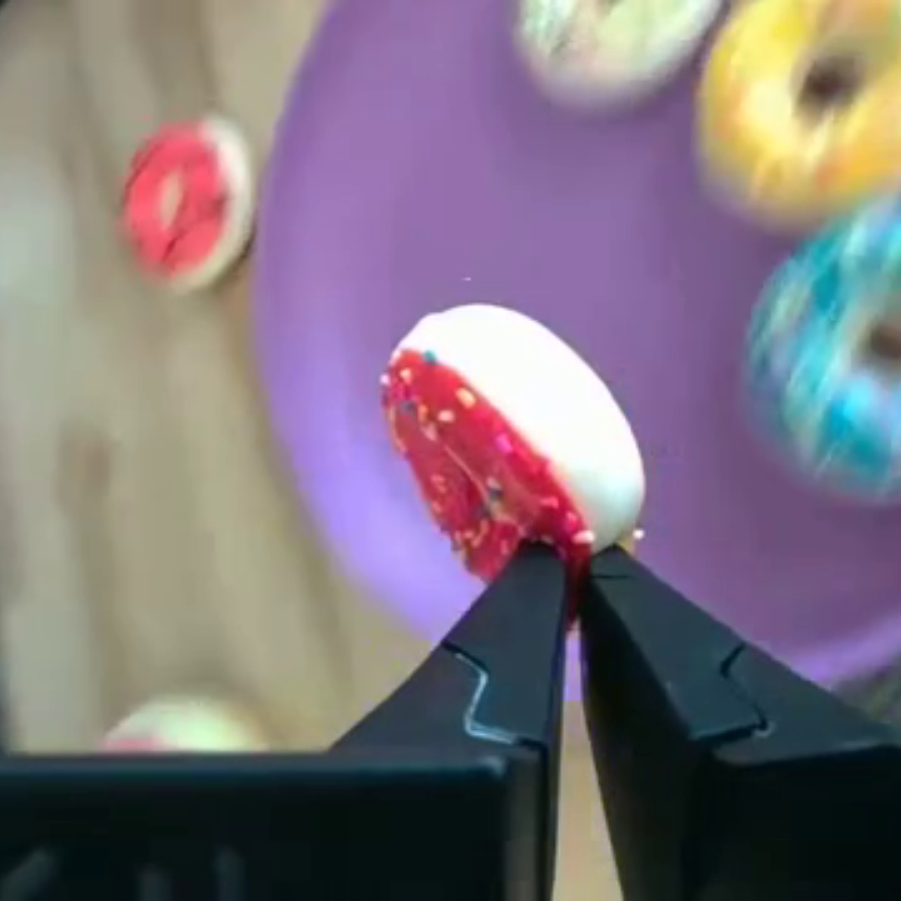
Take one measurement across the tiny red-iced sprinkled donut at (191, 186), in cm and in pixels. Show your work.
Actual size ≈ 4.9 cm
Edge pixels: (176, 125), (199, 286)
Apparent size = √((199 − 176)² + (286 − 125)²) = 163 px
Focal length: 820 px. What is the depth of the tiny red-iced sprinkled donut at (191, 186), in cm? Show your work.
Distance = focal length × actual size / apparent size = 820 × 4.9 / 163 = 24.7 cm
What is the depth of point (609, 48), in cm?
16.6
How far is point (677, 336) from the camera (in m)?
0.170
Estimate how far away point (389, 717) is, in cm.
6.2
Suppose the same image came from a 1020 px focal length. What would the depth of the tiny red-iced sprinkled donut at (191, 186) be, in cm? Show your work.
Distance = focal length × actual size / apparent size = 1020 × 4.9 / 163 = 30.7 cm
